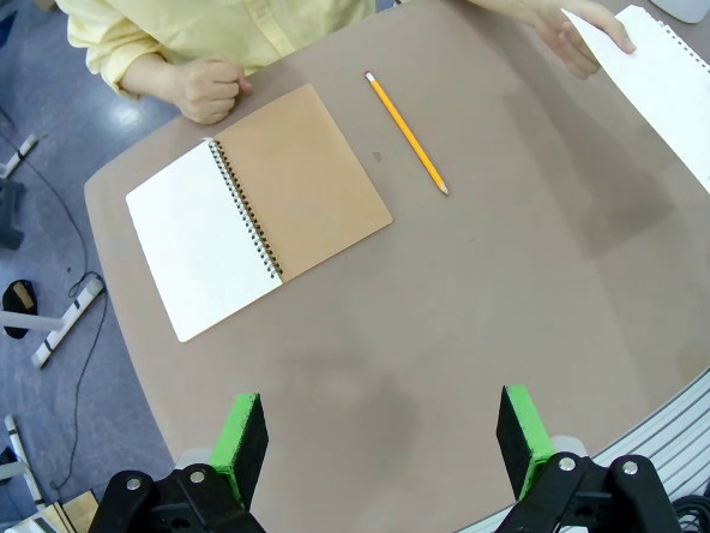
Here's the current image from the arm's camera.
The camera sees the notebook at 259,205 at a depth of 0.485 metres.
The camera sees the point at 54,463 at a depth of 1.458 metres.
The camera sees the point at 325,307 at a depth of 0.458 metres.
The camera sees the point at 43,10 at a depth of 1.842 metres.
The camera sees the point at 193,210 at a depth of 0.495 metres.
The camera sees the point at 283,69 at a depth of 0.512 metres.
